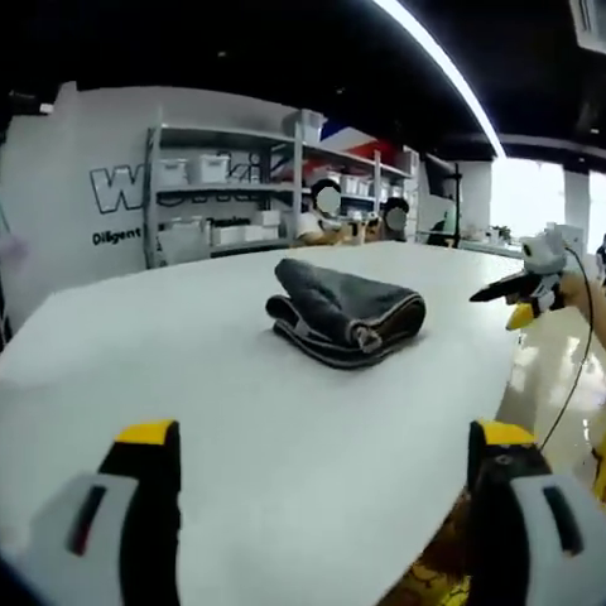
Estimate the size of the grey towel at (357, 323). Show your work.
Actual size ~ 21.5 cm
Edge pixels: (268, 301), (410, 337)
Apparent size = sqrt((410 - 268)**2 + (337 - 301)**2) = 146 px
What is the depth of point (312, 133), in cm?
264.3
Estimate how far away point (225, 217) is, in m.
2.694
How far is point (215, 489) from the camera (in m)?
0.139
